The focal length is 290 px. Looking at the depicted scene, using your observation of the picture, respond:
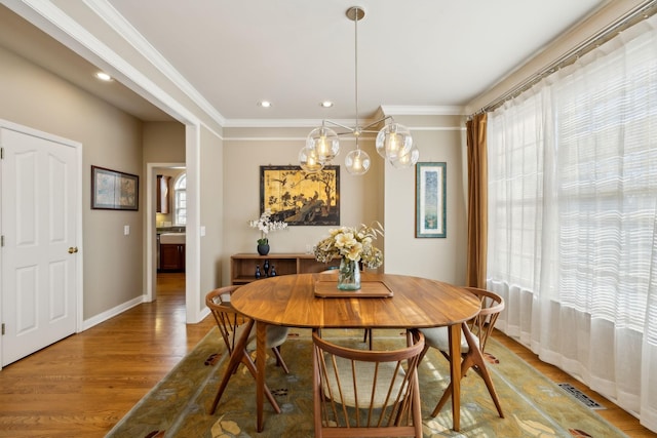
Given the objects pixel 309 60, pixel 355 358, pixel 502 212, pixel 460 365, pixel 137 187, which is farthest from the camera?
pixel 137 187

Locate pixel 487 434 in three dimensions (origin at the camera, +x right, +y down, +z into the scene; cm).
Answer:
(91, 124, 167)

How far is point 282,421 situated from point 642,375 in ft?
7.07

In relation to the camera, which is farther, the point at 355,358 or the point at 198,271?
the point at 198,271

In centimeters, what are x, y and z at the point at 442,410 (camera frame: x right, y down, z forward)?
(73, 123, 187)

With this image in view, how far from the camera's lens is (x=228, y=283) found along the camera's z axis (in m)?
4.19

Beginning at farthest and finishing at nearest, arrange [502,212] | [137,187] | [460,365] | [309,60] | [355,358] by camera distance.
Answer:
[137,187]
[502,212]
[309,60]
[460,365]
[355,358]

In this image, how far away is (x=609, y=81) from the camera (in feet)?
6.48

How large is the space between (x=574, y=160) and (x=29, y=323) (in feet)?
15.9

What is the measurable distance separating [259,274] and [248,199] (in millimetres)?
1132

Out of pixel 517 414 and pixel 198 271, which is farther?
pixel 198 271

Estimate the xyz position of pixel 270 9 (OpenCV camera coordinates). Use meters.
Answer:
(-0.40, -1.43, 2.00)

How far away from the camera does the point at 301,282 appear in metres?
2.37

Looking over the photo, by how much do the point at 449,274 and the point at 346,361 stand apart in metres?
2.65

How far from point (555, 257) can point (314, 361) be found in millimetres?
2301

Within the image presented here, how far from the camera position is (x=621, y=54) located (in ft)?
6.21

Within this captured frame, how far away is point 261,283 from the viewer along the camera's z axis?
7.66ft

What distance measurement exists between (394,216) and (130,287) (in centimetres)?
378

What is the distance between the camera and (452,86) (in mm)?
3219

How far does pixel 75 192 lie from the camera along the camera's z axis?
315 cm

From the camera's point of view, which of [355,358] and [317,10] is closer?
[355,358]

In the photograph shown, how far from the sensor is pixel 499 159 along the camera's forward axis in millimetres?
3180

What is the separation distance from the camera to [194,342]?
117 inches
